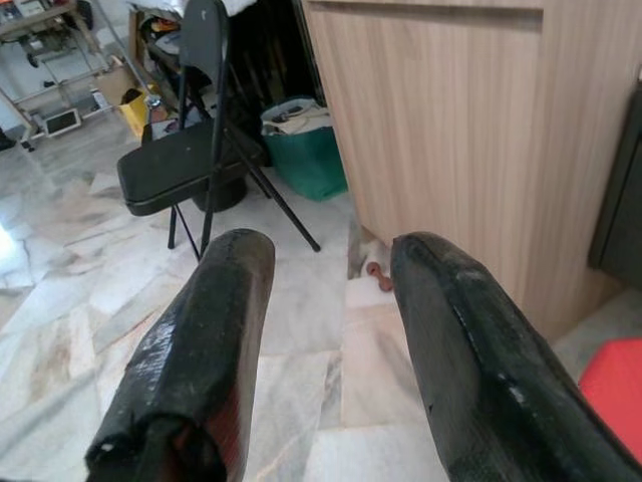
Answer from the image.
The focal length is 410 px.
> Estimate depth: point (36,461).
914 mm
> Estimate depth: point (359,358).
895 mm
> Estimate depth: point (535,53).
441 mm
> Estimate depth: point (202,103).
1418 mm
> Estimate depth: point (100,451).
61 mm
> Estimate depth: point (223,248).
81 mm
